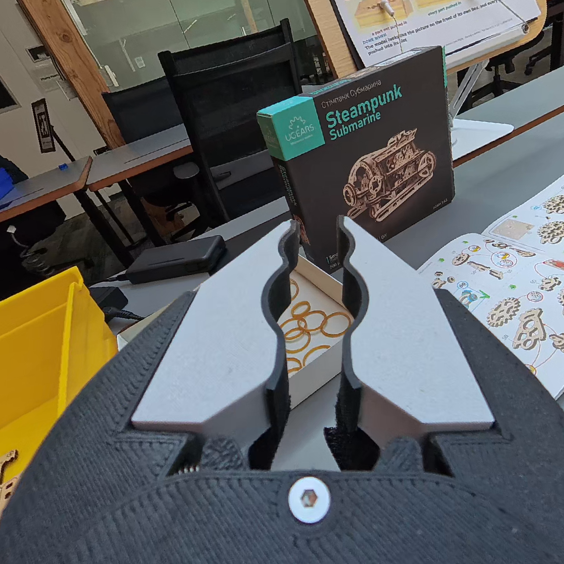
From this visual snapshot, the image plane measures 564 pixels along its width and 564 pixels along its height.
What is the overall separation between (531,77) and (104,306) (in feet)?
13.479

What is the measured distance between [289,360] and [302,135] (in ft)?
0.622

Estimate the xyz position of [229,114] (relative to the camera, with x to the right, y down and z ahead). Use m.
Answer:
(-0.176, -0.596, 1.228)

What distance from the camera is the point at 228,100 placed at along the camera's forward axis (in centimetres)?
119.5

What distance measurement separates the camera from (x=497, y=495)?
0.175 feet

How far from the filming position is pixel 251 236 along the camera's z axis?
0.511m

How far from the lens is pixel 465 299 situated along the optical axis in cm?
26.8

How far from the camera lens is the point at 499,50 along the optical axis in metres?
0.422

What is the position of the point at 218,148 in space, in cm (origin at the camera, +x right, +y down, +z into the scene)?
(-22.4, -50.1, 130.1)

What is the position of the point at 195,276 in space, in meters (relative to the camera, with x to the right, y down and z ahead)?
(-0.107, -0.011, 0.472)

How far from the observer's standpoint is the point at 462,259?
0.297 metres

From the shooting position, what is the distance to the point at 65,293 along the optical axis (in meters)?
0.338

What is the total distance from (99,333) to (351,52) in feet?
1.299

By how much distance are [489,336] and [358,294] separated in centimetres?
3.4

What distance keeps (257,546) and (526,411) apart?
5.1 centimetres

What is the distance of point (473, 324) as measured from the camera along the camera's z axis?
0.264ft

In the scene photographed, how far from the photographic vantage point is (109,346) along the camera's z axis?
1.093ft

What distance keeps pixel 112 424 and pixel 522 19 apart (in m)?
0.623
